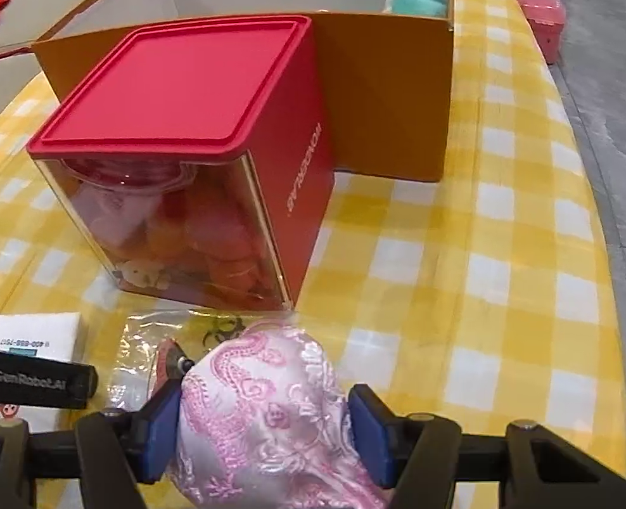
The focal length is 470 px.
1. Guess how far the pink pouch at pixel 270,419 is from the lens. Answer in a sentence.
Relative to the camera, the pink pouch at pixel 270,419 sits at a depth of 0.117 m.
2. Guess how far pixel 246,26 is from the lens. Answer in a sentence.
Relative to the camera, pixel 246,26 sits at a depth of 0.234 m.
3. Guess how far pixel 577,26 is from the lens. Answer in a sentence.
Relative to the camera, pixel 577,26 sits at a depth of 1.259 m.
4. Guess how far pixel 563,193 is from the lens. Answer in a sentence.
Relative to the camera, pixel 563,193 sits at a depth of 0.292 m.
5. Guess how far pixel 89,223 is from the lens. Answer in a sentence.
Relative to the camera, pixel 89,223 sits at a depth of 0.233 m.
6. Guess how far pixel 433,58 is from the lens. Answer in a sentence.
Relative to the camera, pixel 433,58 sits at a depth of 0.236 m.
